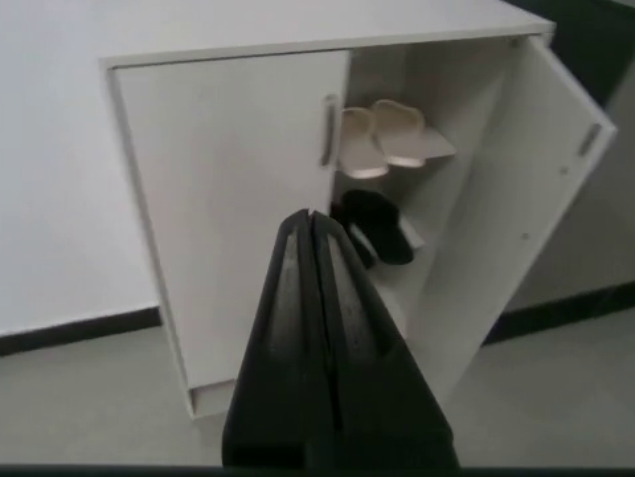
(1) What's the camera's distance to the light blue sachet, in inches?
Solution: can't see any light blue sachet
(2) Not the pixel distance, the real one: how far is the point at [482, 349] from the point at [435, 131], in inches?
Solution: 22.6 inches
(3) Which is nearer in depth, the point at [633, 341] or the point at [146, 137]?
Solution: the point at [146, 137]
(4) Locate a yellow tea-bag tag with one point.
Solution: not in frame
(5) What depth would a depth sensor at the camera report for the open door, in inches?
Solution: 22.8 inches
